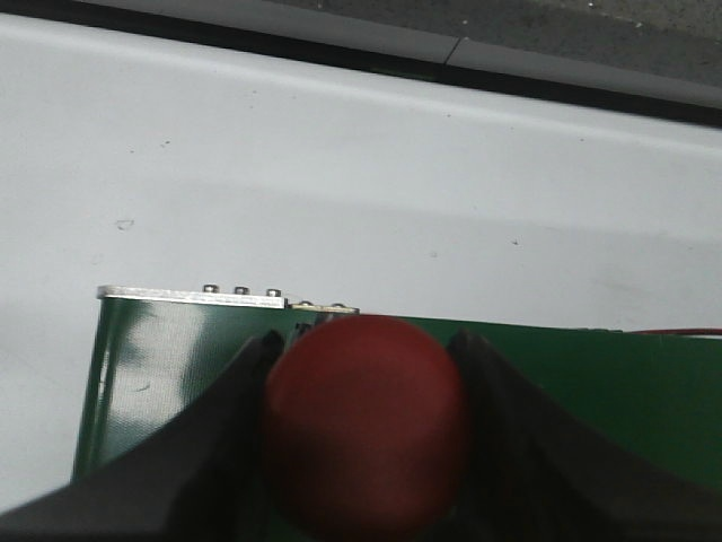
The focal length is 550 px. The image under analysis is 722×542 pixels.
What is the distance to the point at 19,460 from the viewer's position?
27.3 cm

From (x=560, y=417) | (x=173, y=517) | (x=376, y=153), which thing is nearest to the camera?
(x=173, y=517)

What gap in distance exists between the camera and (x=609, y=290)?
1.164 ft

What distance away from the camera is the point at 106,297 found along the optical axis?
0.234 metres

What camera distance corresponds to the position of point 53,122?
31.2 cm

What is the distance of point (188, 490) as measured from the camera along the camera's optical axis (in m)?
0.065

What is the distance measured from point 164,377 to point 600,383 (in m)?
0.199

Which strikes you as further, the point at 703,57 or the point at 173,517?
the point at 703,57

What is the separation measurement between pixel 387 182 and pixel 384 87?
0.064 m

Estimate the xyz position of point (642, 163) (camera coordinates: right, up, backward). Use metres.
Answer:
(0.192, 0.057, -0.382)

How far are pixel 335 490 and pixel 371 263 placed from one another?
240mm

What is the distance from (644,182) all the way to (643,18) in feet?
0.414

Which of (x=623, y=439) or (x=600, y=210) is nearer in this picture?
(x=623, y=439)

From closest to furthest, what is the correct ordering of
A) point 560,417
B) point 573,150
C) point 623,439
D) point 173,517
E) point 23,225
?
point 173,517 < point 560,417 < point 623,439 < point 23,225 < point 573,150

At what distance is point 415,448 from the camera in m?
0.094

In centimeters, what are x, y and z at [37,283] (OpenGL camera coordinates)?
(-17.0, -2.0, -29.3)

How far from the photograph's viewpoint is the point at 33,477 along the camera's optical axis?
273 millimetres

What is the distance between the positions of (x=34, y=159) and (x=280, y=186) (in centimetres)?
13.4

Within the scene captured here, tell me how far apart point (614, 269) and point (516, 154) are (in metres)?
0.097

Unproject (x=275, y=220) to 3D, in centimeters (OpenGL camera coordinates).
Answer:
(-5.1, 1.5, -32.5)

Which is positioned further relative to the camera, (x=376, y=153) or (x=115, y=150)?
(x=376, y=153)

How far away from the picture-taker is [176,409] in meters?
0.228

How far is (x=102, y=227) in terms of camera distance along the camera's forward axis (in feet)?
1.003
